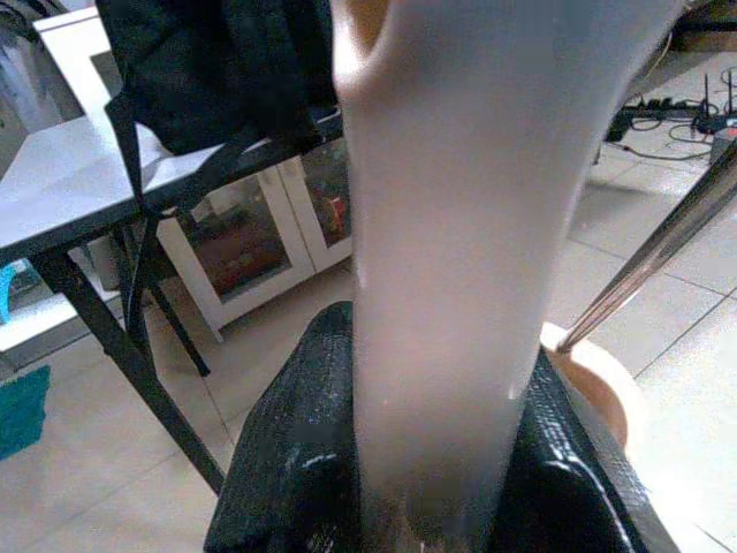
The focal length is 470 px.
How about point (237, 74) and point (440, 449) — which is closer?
point (440, 449)

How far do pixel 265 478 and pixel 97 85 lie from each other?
1.174 m

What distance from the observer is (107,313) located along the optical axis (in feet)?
1.766

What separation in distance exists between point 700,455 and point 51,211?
100.5 centimetres

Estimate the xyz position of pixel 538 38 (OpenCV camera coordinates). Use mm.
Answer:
(17, -25, 49)

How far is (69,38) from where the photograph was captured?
3.080ft

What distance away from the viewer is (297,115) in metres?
0.410

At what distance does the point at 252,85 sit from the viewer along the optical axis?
0.389 m

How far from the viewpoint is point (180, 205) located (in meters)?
0.435

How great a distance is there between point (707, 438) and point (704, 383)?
0.122m

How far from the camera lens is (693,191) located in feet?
0.667

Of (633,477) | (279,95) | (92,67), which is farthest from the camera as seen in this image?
(92,67)

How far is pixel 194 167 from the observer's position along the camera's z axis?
0.457 m

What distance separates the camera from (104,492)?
3.364 ft

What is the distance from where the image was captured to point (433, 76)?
5.1 centimetres

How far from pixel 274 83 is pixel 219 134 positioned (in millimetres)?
122

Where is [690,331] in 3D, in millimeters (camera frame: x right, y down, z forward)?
(675, 116, 991)

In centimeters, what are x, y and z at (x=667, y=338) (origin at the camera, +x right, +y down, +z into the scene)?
(62.6, 13.1, 99.2)

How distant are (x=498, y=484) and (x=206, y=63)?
46.5 centimetres

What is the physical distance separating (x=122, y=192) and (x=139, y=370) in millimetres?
252

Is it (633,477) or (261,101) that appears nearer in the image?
(633,477)

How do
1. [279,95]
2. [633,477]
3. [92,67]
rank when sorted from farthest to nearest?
[92,67] → [279,95] → [633,477]

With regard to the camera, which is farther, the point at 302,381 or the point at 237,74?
the point at 237,74
